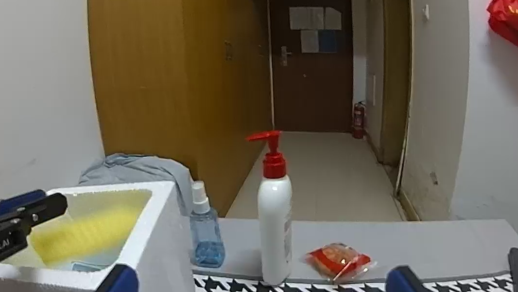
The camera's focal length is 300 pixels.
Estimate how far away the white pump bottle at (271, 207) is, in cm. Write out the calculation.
Actual size ≈ 4.1 cm
Endpoints: (257, 209), (291, 206)
Size in pixels = √((291 - 257)² + (209 - 206)²) = 34 px
Distance from the camera = focal length × actual size / size in pixels = 300 × 4.1 / 34 = 36.2 cm
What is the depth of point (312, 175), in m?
2.594
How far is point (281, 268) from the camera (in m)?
0.374
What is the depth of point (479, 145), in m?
1.071
